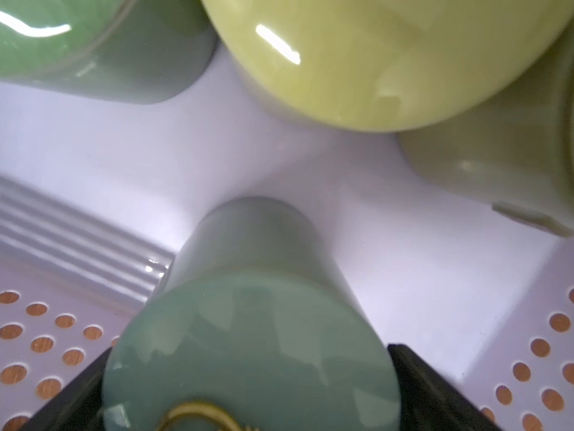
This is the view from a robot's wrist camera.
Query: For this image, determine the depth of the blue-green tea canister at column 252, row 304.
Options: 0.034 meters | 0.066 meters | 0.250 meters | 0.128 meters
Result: 0.066 meters
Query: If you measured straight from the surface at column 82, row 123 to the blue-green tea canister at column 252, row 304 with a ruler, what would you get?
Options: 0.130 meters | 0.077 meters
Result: 0.130 meters
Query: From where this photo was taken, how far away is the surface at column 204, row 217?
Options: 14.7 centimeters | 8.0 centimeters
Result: 14.7 centimeters
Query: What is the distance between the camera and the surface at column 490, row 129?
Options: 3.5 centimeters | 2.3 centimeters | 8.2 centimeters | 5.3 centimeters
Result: 8.2 centimeters
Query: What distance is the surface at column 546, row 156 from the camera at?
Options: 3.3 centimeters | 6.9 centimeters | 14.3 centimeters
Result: 6.9 centimeters
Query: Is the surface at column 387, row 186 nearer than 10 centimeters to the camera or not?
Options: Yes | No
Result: No
